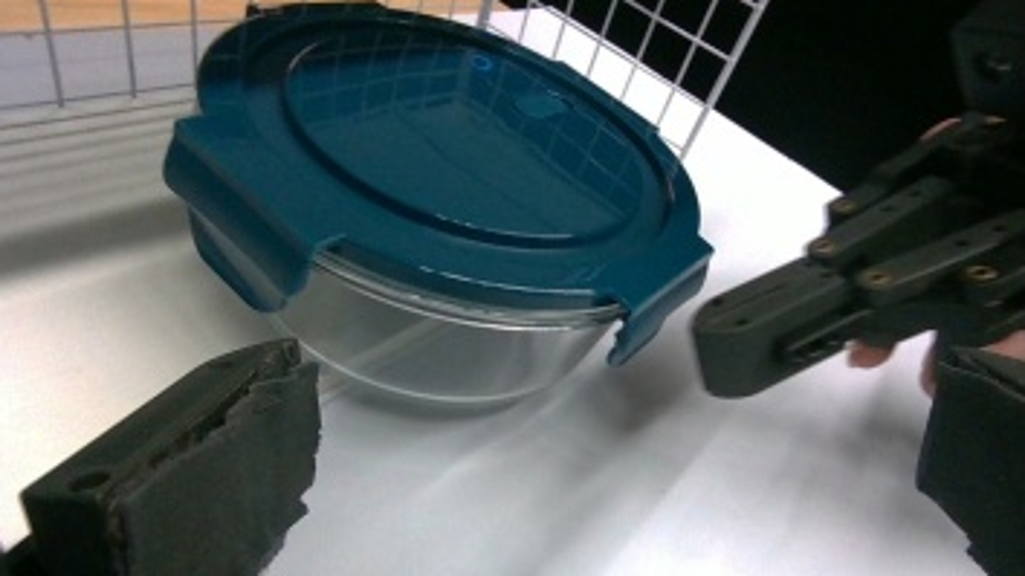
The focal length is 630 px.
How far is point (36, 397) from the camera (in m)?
0.16
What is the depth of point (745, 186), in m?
0.44
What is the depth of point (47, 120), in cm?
22.7
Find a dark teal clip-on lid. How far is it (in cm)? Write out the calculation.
Position in the image: (438, 157)
Edges: (173, 136), (698, 214)
Size in the image = sqrt((698 - 173)^2 + (214 - 136)^2) = 531 px
Real size ≈ 15.3 cm
Depth = focal length * real size / size in the image = 630 * 15.3 / 531 = 18.2 cm
